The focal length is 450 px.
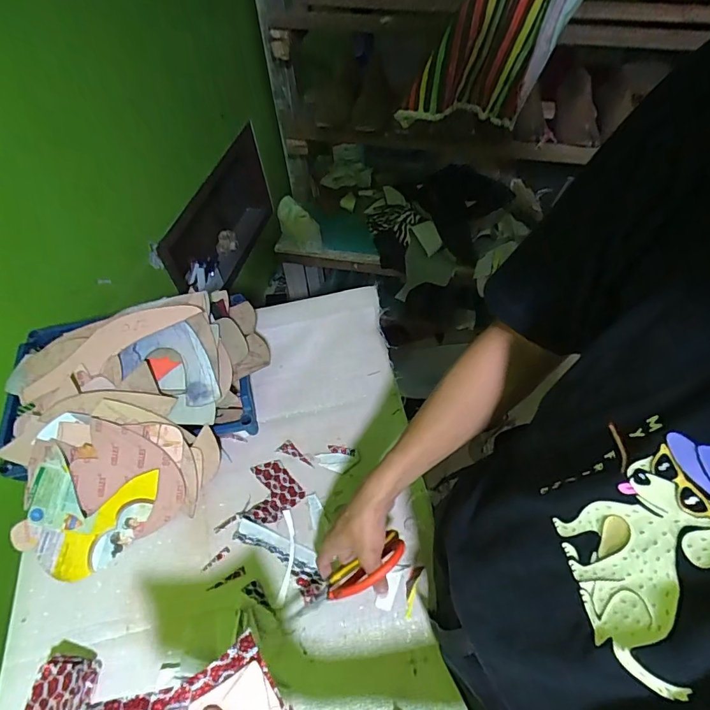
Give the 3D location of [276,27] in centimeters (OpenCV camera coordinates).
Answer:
(-13.6, -56.4, 76.9)

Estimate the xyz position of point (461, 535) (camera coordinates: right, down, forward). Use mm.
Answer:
(96, 163, 403)

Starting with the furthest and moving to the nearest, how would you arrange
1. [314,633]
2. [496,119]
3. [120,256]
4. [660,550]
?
[120,256], [496,119], [314,633], [660,550]

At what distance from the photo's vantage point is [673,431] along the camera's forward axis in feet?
0.696

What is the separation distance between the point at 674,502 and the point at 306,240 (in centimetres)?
99.9

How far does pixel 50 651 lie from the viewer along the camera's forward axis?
1.886ft

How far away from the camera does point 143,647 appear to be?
0.577 meters

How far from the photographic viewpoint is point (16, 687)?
57.0cm

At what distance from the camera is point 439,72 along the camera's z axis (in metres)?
0.785

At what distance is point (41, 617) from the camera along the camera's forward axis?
60.1 cm

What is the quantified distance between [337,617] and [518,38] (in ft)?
3.102

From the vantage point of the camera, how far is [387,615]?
590mm

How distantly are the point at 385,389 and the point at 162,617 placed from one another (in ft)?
1.505

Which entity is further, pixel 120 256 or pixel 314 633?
pixel 120 256

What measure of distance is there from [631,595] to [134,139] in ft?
4.035

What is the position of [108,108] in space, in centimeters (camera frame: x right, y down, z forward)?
(-52.4, -52.5, 95.0)

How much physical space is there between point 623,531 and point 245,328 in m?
0.628

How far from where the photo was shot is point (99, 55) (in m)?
0.875

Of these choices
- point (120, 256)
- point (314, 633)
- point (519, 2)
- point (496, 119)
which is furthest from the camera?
point (120, 256)

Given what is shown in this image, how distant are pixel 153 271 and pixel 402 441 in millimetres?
873

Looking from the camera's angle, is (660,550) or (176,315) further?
(176,315)

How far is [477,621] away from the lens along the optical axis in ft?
1.205

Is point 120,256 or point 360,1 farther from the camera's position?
point 120,256
